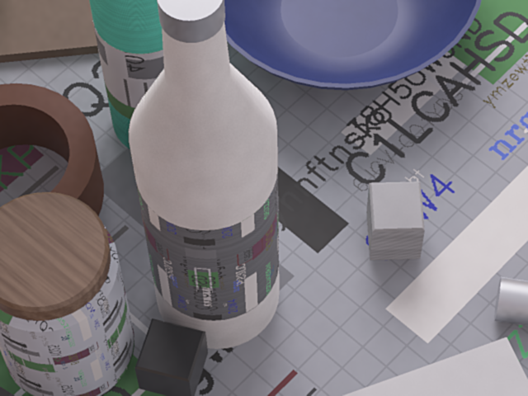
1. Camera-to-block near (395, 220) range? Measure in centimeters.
91.3
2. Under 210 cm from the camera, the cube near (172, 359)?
yes
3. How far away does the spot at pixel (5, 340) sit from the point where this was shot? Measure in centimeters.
83.3
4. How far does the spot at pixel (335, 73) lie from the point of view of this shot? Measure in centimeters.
100.5
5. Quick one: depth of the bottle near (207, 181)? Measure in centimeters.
74.9
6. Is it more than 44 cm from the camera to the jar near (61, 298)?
yes
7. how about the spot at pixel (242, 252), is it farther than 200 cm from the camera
no
